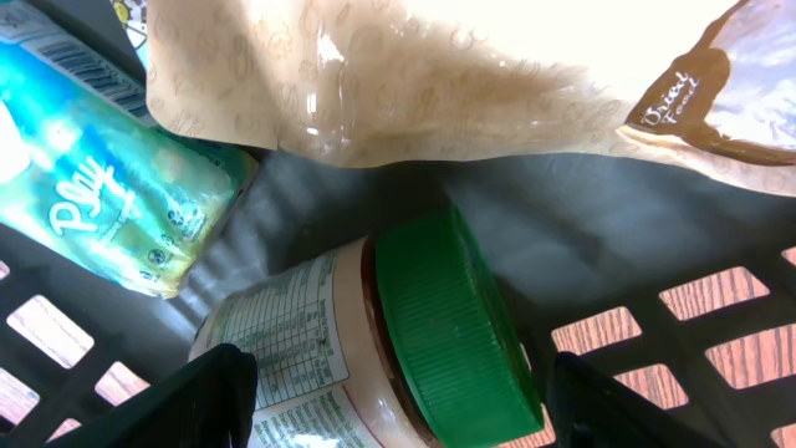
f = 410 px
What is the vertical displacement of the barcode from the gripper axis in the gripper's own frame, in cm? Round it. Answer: Up 7 cm.
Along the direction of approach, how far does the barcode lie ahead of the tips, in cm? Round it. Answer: 4 cm.
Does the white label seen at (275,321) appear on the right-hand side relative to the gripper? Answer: No.
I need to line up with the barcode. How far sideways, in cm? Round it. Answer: Left 8 cm.
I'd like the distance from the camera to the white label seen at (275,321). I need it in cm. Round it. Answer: 10 cm.
